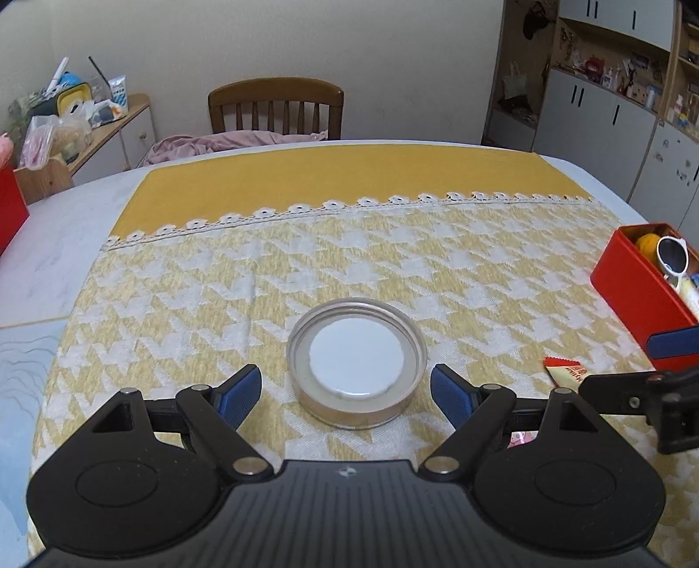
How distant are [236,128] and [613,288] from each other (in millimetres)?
1103

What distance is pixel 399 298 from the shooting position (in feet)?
0.786

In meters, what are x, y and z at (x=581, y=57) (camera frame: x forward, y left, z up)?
(1.563, -1.859, 1.851)

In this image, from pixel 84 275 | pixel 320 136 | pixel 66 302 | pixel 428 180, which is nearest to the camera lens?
pixel 66 302

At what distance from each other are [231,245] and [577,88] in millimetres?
2590

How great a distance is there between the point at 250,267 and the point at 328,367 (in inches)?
4.82

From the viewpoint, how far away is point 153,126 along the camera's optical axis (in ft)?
2.830

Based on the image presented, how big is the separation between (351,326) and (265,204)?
19.5 cm

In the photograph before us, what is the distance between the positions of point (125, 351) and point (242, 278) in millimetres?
108

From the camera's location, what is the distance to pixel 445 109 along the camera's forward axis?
43.90 inches

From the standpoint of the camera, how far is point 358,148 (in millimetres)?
442

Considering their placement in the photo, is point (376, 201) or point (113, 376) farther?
point (376, 201)

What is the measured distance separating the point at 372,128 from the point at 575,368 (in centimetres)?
114.6

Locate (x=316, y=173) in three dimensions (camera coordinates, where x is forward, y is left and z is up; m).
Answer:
(0.379, 0.038, 0.143)

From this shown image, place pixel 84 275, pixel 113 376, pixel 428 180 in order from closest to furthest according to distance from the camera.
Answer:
1. pixel 113 376
2. pixel 84 275
3. pixel 428 180

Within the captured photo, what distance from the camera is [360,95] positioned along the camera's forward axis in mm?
1011

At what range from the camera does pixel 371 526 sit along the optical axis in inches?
1.69

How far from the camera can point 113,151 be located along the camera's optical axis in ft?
1.878

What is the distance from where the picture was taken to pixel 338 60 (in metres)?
0.903

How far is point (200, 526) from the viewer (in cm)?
4.0

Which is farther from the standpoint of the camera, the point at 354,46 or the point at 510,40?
the point at 510,40

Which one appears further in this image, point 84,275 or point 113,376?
point 84,275

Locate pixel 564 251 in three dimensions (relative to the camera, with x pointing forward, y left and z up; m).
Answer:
(0.299, -0.237, 0.044)
